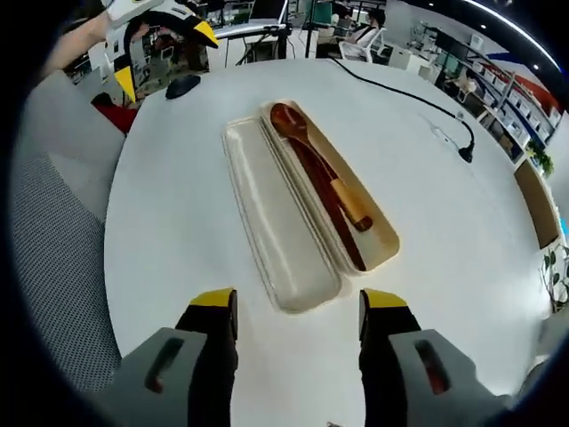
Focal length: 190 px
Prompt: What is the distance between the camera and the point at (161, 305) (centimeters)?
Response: 11.5

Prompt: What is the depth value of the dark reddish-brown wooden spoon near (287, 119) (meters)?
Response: 0.206

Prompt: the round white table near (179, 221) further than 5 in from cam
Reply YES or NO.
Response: YES

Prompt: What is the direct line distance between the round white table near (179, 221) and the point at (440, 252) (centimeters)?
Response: 27.2

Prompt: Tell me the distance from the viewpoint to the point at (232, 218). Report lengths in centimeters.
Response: 16.4

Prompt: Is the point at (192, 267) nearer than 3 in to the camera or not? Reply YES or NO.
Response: NO

